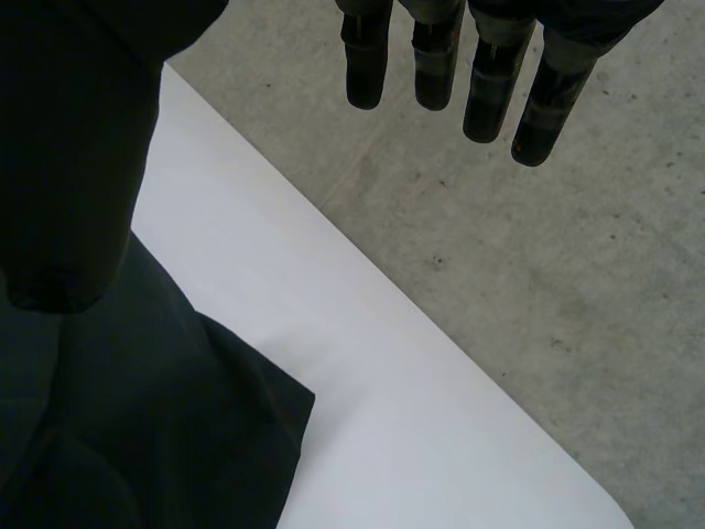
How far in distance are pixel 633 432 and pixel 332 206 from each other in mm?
550

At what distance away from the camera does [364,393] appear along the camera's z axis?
404 mm

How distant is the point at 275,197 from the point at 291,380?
382mm

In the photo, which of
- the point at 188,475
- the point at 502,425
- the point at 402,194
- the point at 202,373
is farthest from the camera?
the point at 402,194

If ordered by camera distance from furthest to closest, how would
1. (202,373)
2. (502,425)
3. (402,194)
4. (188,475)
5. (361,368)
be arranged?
(402,194), (502,425), (361,368), (202,373), (188,475)

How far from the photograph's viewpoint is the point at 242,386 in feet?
0.960

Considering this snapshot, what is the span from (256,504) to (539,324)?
0.502 m

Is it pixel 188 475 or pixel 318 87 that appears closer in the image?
pixel 188 475

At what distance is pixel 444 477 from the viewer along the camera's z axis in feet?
1.260

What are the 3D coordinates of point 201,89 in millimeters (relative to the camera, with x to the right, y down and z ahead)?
(-277, -321, 810)

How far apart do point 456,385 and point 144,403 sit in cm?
40.9

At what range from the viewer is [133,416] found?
0.235 meters

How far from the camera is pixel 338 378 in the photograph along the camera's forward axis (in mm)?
398

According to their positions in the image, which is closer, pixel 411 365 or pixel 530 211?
pixel 411 365

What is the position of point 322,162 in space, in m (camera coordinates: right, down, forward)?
(-0.045, -0.165, 0.729)

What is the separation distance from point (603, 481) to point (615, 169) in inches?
17.20

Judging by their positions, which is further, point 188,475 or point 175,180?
point 175,180

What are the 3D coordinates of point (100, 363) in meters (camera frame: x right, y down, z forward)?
(-0.140, 0.058, 0.243)

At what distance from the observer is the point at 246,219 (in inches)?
20.58

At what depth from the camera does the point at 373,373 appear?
1.454 ft

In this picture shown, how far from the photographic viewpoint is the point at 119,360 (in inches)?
9.88

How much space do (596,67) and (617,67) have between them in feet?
0.078

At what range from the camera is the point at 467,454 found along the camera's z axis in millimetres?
438
